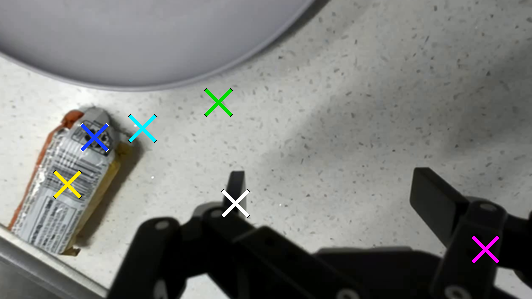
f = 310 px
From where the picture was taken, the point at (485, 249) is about 8.9 centimeters away.
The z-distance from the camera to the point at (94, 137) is 18.7 centimeters.
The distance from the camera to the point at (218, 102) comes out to 18.7 centimeters.
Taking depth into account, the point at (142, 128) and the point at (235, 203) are 10.4 centimeters apart.
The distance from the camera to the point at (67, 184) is 19.2 centimeters.
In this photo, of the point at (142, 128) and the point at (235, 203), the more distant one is the point at (142, 128).
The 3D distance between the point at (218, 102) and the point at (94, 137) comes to 7.7 centimeters.
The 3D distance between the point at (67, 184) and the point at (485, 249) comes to 21.2 centimeters.
